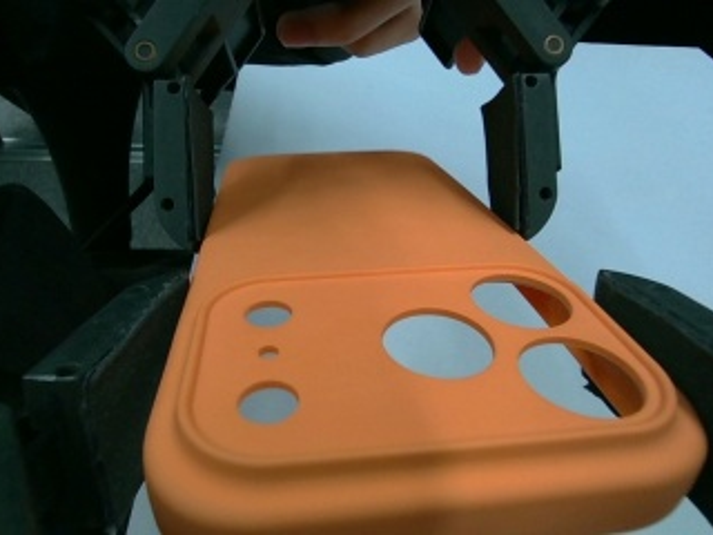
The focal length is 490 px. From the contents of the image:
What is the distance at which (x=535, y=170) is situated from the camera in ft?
0.384

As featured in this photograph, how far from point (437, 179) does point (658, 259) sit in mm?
229

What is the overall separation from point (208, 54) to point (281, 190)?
0.040 m

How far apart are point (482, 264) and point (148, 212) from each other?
4.311 ft

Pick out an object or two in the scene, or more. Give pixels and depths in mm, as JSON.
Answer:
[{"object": "case", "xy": [377, 279], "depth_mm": 85}]

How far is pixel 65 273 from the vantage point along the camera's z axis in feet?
0.933

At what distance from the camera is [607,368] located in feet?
0.244

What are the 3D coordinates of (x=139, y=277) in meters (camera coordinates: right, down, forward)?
(-0.173, 0.008, 0.382)

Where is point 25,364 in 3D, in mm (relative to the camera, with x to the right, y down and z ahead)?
(-164, 48, 236)

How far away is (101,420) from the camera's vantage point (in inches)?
2.41

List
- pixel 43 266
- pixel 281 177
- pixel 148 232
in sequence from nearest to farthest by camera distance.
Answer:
pixel 281 177 → pixel 43 266 → pixel 148 232

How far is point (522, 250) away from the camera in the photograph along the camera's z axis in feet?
0.313

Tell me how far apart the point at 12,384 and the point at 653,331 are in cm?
26.7

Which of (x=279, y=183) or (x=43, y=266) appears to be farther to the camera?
(x=43, y=266)

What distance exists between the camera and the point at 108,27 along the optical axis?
117 mm

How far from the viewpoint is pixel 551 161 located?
4.63 inches

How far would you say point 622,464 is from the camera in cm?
5.8

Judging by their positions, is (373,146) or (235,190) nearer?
(235,190)
